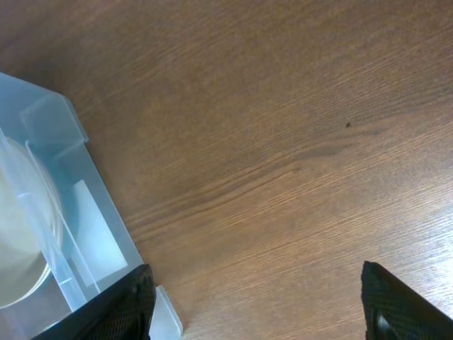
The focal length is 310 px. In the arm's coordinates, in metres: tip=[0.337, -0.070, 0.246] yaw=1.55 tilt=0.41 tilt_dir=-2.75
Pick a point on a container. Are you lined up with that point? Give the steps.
Container: at (24, 114)
Going straight down, the gripper lands at: (291, 189)
Offset right in the image ≈ -0.262 m
Offset up in the image ≈ 0.078 m
Image right, in the arm's axes = (cos(yaw), sin(yaw)) = (cos(1.55), sin(1.55)) = (0.021, 1.000)
Image up, in the arm's axes = (-sin(yaw), cos(yaw)) = (-1.000, 0.021)
Move = offset right * image right + offset up * image up = -0.262 * (0.021, 1.000) + 0.078 * (-1.000, 0.021) = (-0.084, -0.260) m
Target = tip + move = (0.337, -0.070) + (-0.084, -0.260) = (0.253, -0.330) m
Length of the move = sqrt((-0.084)^2 + (-0.260)^2) = 0.273 m
Lined up (within 0.02 m)? 0.273 >= 0.02, so no
